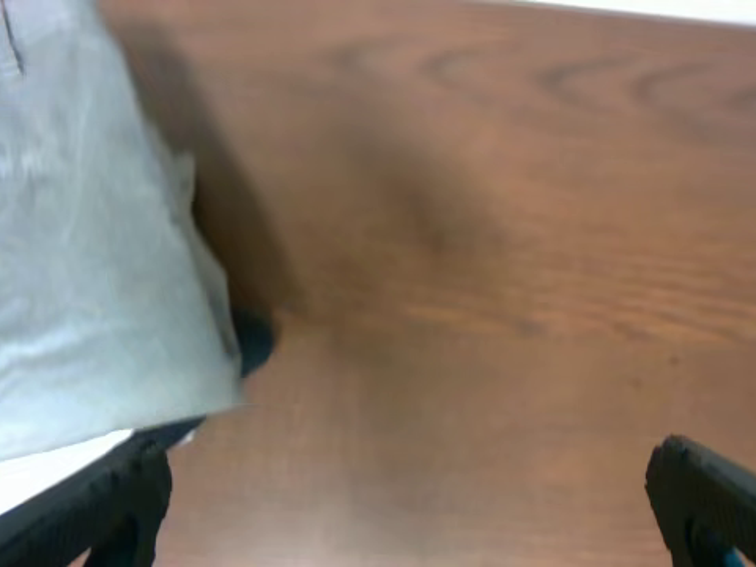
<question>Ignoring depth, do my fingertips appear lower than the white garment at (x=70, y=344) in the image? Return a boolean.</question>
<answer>true</answer>
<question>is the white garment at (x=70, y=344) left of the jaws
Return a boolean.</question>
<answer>true</answer>
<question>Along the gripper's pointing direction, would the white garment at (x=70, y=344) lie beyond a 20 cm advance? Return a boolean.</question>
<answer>false</answer>
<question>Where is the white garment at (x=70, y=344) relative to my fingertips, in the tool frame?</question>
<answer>13.8 cm left, 4.1 cm down, 10.4 cm forward</answer>
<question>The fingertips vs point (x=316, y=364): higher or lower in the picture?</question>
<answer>lower</answer>
